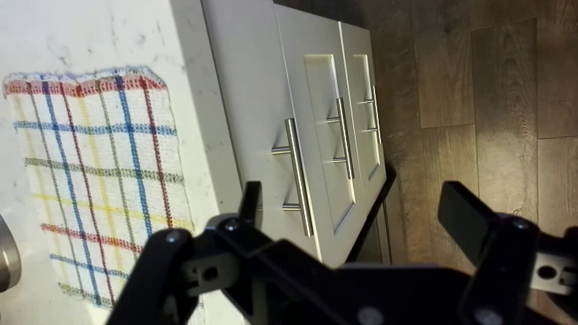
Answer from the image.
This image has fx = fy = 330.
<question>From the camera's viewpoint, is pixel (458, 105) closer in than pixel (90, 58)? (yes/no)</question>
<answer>No.</answer>
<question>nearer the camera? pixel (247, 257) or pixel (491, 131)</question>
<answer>Pixel (247, 257).</answer>
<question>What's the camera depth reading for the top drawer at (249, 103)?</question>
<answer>Approximately 37.0 centimeters.</answer>
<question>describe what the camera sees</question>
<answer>A sideways view of a kitchen with a checked cloth on a pale countertop, light drawer fronts with metal bar handles, a wood-look floor and a gripper in the foreground.</answer>
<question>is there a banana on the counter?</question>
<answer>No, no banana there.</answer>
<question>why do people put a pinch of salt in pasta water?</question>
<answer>It seasons the pasta as it cooks.</answer>
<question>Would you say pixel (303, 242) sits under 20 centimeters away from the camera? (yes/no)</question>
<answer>No.</answer>
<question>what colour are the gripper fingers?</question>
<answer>Black.</answer>
